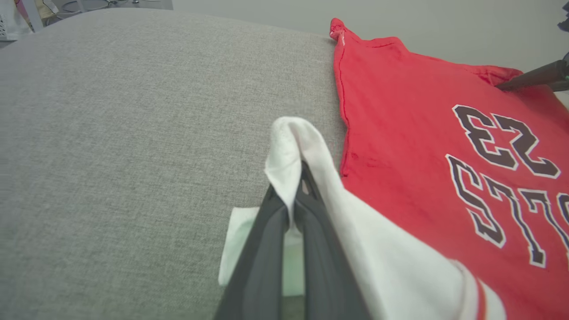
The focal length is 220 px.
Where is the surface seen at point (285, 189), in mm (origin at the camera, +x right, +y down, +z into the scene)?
(0, 13, 79)

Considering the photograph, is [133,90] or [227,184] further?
[133,90]

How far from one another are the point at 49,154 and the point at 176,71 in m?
0.115

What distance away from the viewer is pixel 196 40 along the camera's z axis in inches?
9.72

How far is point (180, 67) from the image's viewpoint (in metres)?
0.206

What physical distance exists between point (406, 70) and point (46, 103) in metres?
0.355

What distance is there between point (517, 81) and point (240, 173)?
38.2 centimetres

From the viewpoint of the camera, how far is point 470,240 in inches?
5.17

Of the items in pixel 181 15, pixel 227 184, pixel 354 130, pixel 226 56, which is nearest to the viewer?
pixel 227 184

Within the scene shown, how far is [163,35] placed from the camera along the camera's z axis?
0.247 meters

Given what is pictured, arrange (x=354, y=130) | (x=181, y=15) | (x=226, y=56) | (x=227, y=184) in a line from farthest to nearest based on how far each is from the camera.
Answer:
(x=181, y=15) > (x=226, y=56) > (x=354, y=130) > (x=227, y=184)

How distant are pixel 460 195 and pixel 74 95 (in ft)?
1.002

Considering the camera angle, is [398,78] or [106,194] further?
[398,78]

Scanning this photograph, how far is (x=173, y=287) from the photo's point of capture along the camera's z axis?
10.2 centimetres

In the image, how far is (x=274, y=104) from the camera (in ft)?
0.613

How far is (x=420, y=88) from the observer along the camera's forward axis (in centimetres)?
23.9

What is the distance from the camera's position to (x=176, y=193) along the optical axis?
0.421 ft

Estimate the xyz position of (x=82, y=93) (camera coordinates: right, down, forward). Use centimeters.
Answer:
(-16.4, -4.8, 16.9)

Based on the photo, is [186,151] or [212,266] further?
[186,151]

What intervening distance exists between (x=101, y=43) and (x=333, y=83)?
0.251 meters

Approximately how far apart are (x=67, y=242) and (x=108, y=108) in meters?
0.101

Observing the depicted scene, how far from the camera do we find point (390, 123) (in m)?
0.188

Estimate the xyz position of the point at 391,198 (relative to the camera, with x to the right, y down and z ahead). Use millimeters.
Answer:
(70, 30, 140)
